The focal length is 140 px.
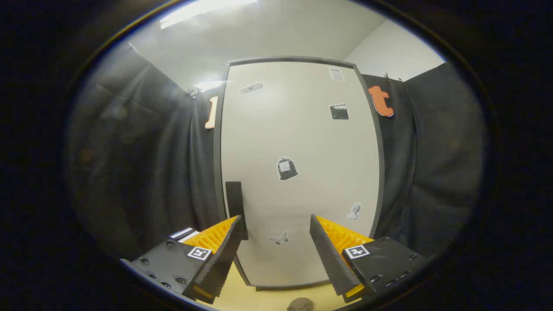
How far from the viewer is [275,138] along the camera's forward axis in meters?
0.263

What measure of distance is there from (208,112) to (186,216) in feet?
2.720

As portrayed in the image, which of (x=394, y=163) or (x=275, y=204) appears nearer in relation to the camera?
(x=275, y=204)

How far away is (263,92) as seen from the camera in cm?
26.9

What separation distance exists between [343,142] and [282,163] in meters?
0.131

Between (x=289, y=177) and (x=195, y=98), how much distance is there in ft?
3.803

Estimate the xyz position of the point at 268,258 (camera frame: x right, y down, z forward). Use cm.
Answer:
(-2.8, 26.0, 25.4)

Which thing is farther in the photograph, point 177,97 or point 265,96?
point 177,97

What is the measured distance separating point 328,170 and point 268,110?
0.179 m

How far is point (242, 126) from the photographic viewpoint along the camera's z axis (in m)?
0.266

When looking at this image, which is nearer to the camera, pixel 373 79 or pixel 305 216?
pixel 305 216

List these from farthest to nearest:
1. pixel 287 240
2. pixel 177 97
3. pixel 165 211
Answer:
pixel 177 97, pixel 165 211, pixel 287 240

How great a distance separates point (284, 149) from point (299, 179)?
0.068m

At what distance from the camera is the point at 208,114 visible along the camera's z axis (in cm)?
86.6

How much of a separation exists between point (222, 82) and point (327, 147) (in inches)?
11.77

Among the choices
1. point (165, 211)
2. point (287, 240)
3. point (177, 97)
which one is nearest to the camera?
point (287, 240)

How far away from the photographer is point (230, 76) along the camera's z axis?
10.74 inches

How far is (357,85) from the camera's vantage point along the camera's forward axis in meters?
0.264

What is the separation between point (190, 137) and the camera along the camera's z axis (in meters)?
0.841

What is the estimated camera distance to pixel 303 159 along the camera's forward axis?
10.26 inches

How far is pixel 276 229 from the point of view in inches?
10.09

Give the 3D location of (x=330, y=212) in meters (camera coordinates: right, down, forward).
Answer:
(0.100, 0.119, 0.256)

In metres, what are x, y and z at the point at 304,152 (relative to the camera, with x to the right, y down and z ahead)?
(0.045, -0.019, 0.261)
